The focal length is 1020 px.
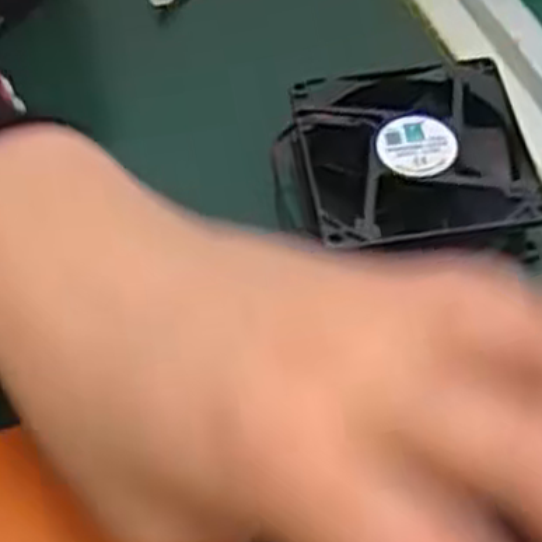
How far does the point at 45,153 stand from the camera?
24.4 centimetres

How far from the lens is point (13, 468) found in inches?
11.90

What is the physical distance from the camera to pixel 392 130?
14.45 inches

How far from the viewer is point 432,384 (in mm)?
189

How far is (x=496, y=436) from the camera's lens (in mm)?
177

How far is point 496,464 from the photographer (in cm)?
17.5

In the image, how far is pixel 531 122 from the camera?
39.4cm

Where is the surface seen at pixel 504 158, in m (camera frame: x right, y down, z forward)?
(0.083, -0.040, 0.360)

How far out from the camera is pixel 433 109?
37.3 cm

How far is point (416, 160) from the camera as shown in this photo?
361 mm
